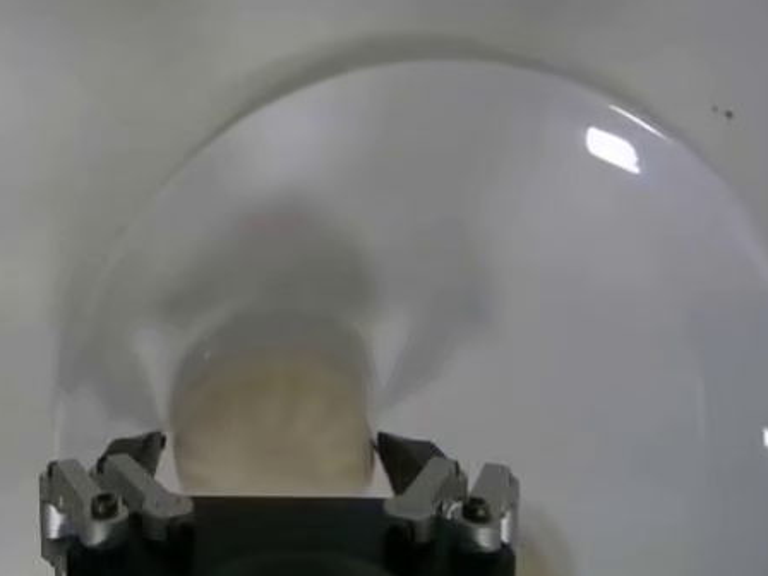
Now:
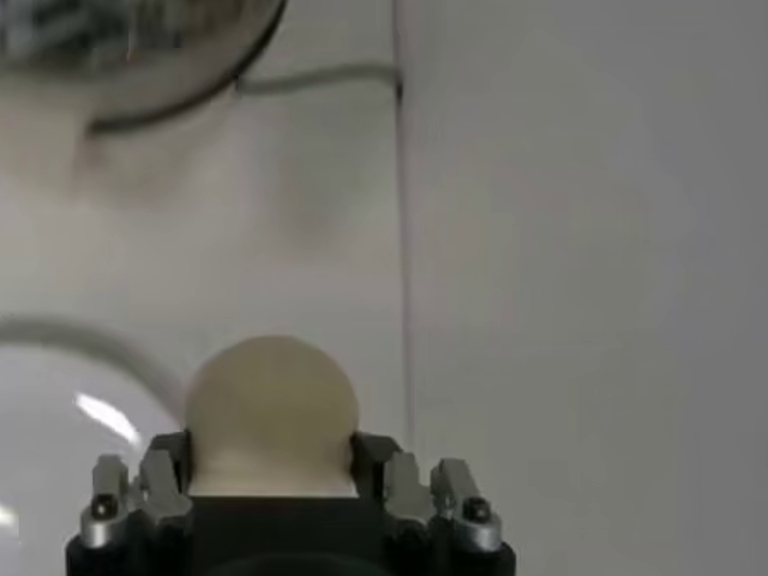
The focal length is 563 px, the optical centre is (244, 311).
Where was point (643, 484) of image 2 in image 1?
out of view
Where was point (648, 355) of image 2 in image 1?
out of view
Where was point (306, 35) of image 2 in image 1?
out of view
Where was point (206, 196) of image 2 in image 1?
out of view
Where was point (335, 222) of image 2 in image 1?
out of view
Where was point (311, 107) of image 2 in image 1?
out of view
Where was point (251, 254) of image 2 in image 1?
out of view
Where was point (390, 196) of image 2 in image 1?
out of view
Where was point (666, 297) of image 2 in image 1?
out of view
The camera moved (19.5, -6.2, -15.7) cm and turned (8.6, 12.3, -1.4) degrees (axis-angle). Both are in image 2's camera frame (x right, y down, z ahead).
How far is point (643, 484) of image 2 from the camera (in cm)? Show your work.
In image 1: out of view, so can't triangulate
Depth ≈ 54.6 cm
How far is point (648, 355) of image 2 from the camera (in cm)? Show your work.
In image 1: out of view, so can't triangulate
Depth ≈ 56.5 cm
